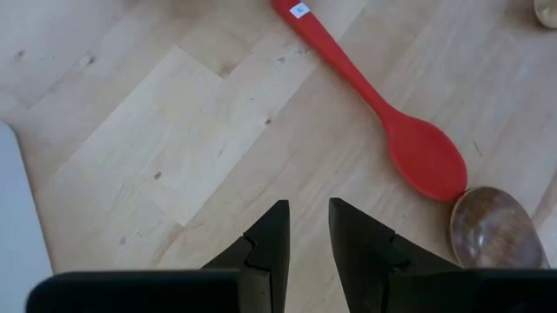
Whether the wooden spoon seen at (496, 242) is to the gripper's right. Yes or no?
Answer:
Yes
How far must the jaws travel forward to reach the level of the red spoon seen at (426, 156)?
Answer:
8 cm
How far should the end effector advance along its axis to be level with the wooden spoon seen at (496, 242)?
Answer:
5 cm
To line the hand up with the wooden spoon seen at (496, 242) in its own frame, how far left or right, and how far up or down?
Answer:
Right 12 cm, down 5 cm
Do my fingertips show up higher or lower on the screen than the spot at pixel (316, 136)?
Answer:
Lower
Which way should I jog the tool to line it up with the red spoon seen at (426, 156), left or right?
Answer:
Right
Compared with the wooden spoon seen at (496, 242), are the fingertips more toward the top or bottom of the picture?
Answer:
Top
